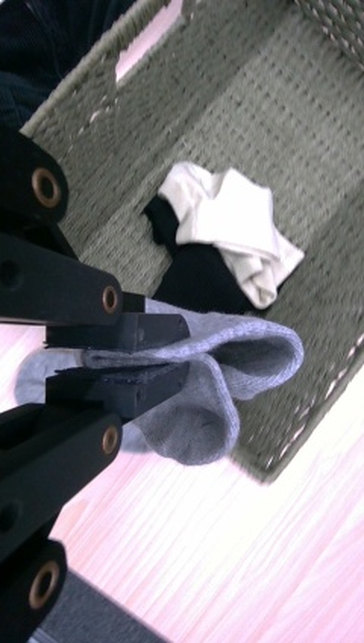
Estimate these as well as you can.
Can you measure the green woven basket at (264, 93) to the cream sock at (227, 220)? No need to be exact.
16cm.
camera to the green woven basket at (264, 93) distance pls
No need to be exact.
33cm.
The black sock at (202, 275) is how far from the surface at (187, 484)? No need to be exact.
21cm.
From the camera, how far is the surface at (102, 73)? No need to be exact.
22cm.
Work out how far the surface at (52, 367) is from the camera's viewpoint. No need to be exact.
30cm.
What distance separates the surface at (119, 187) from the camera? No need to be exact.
32cm.
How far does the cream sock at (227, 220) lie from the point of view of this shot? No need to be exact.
29cm.
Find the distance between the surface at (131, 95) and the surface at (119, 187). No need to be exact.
8cm.
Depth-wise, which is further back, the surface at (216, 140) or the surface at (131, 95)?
The surface at (216, 140).
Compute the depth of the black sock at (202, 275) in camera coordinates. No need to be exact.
29cm.
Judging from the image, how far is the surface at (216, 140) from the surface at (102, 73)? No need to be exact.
14cm.
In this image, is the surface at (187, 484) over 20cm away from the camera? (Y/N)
Y.
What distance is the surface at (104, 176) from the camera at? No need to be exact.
31cm.
